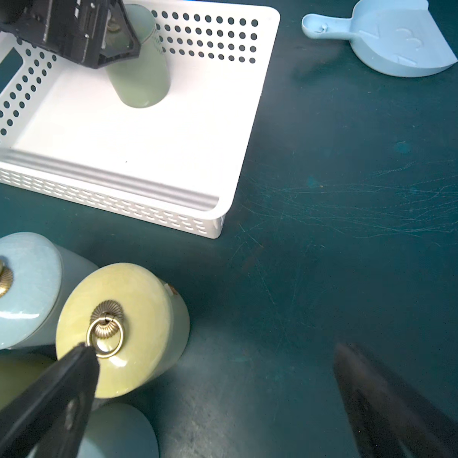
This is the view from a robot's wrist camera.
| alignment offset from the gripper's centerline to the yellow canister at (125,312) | Left: 5.9 cm; down: 4.4 cm |
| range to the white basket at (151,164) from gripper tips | 27.5 cm |
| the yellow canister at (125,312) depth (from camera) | 17.6 cm |
